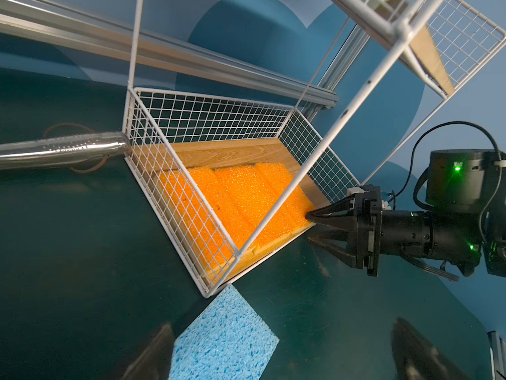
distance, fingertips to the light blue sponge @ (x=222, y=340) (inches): 5
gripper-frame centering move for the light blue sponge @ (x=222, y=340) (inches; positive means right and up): -2, -4
